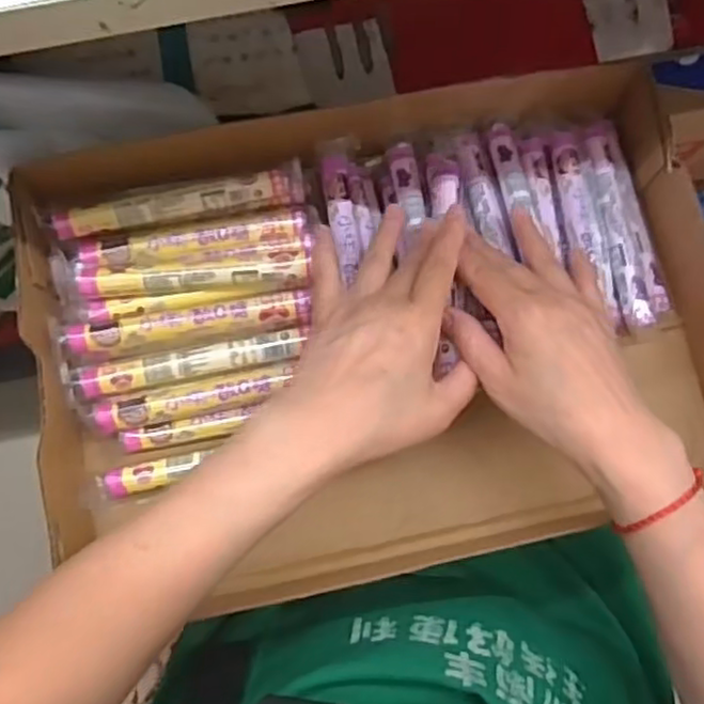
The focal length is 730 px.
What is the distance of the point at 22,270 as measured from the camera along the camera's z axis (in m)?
0.434

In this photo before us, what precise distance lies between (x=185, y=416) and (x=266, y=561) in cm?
10.0

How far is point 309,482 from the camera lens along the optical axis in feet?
1.136

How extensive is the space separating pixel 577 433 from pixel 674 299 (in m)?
0.190

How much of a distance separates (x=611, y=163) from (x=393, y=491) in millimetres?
266

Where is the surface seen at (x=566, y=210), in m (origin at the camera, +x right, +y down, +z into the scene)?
(0.141, -0.093, 0.476)

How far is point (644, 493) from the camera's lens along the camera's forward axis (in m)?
0.349

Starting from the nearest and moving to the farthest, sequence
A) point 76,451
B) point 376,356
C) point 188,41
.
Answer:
point 376,356
point 76,451
point 188,41

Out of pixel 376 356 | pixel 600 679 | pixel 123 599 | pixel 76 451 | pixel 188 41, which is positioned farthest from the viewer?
pixel 188 41

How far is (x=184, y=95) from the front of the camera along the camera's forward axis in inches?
21.72

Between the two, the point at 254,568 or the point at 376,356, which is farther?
the point at 254,568

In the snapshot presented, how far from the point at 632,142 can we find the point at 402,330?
0.817 feet

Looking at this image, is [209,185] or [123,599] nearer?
[123,599]

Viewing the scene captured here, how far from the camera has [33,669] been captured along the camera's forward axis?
29.5 centimetres

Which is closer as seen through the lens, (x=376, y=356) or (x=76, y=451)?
(x=376, y=356)

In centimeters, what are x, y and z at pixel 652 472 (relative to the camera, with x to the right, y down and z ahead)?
(14.7, 5.9, 34.9)

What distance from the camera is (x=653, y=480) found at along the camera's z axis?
349 mm

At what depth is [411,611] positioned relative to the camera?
1.342ft

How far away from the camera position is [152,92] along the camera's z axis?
0.536 meters

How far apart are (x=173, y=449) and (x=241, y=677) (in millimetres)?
143

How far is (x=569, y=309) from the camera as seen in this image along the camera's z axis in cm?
38.3

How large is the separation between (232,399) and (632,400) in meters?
0.231

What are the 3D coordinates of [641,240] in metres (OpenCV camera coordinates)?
(0.197, -0.075, 0.489)
